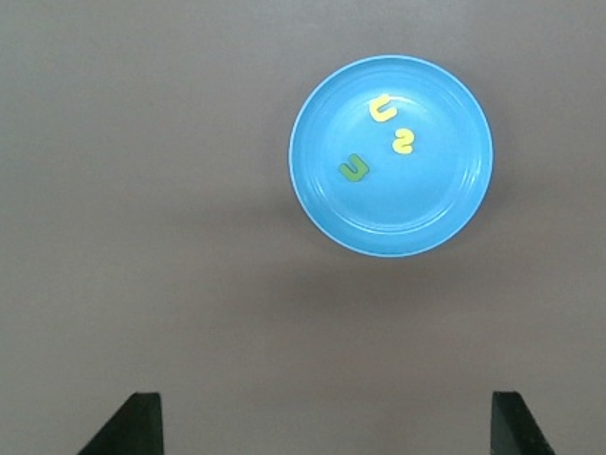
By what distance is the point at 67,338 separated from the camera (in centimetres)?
64.7

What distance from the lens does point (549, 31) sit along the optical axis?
50.7cm

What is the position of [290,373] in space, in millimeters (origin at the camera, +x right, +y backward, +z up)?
(-12, -629, -159)

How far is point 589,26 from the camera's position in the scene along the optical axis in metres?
0.502

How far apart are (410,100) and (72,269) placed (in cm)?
39.6

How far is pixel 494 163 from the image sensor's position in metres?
0.546

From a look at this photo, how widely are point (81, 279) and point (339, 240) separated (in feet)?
0.927

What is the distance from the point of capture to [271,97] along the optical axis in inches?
21.85

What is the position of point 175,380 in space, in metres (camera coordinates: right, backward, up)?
(-0.139, -0.647, -0.168)

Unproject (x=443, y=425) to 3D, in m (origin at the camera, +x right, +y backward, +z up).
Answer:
(0.158, -0.625, -0.221)

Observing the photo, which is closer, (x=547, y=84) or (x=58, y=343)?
(x=547, y=84)

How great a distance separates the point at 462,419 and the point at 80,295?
439mm

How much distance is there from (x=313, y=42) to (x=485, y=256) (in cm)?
27.9

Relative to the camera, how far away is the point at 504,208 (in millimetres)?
556

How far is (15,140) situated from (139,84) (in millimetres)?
143

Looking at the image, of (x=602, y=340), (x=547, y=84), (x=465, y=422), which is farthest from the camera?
(x=465, y=422)

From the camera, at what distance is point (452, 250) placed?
1.881ft

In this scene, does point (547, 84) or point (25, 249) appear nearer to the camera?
point (547, 84)

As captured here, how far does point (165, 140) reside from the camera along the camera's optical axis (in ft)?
1.898

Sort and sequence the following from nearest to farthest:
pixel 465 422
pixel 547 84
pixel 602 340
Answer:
pixel 547 84, pixel 602 340, pixel 465 422

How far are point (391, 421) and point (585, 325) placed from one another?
0.237 metres

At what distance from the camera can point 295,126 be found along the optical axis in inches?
20.90
